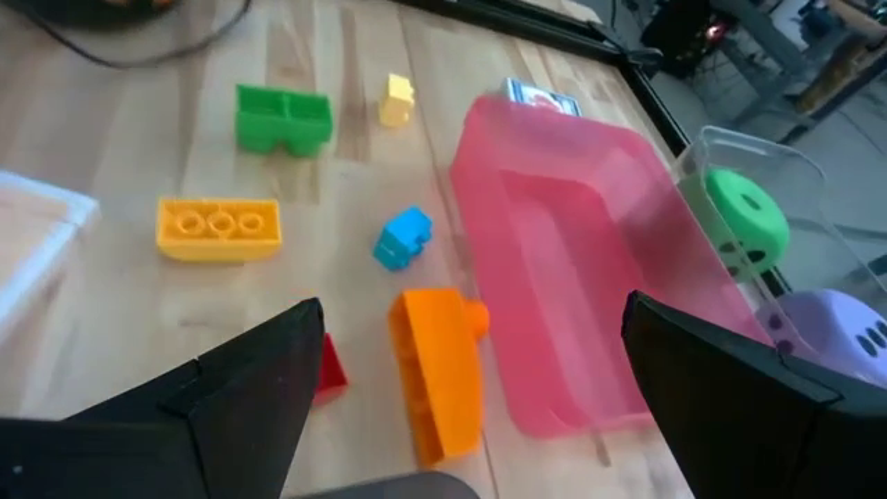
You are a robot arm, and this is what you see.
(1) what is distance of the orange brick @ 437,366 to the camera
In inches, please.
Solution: Roughly 9.6 inches.
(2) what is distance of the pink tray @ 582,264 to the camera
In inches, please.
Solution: Roughly 15.1 inches.
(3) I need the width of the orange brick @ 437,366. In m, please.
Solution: Roughly 0.047 meters.
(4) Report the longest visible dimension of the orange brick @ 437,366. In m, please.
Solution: Roughly 0.092 meters.
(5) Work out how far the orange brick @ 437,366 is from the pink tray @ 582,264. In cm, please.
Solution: Roughly 19.2 centimeters.
